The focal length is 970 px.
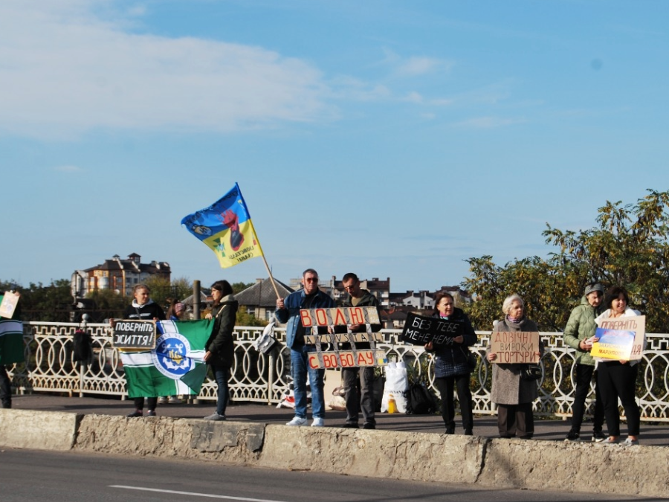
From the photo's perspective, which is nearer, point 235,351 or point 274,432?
point 274,432

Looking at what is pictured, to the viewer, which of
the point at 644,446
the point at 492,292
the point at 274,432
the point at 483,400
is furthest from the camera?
the point at 492,292

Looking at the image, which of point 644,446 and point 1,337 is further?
point 1,337

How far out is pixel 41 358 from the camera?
15.3 metres

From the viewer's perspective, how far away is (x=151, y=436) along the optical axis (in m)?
11.0

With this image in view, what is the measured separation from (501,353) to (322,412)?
221 cm

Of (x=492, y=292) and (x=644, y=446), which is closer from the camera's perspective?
(x=644, y=446)

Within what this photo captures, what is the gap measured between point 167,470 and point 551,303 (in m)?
15.9

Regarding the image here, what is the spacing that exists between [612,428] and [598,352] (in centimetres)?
74

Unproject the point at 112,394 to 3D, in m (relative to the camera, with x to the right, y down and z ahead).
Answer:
(-3.38, 2.18, 14.82)

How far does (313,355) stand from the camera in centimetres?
1075

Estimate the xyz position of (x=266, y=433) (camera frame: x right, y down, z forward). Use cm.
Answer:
(-72, 194, 1035)

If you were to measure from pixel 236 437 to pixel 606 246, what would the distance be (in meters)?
16.0

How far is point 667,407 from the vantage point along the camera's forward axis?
469 inches

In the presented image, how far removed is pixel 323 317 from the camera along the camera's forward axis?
35.1 ft

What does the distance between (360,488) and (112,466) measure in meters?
2.87

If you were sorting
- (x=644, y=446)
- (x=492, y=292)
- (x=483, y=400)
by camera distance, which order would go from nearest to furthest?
(x=644, y=446)
(x=483, y=400)
(x=492, y=292)

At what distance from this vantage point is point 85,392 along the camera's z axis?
15.1 m

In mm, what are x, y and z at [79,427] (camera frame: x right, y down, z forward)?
(-2996, 2073, 11451)

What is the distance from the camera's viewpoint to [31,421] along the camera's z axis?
11.8 meters

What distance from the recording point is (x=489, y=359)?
1024cm

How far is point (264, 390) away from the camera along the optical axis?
14.1m

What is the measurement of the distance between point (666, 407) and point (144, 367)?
648 cm
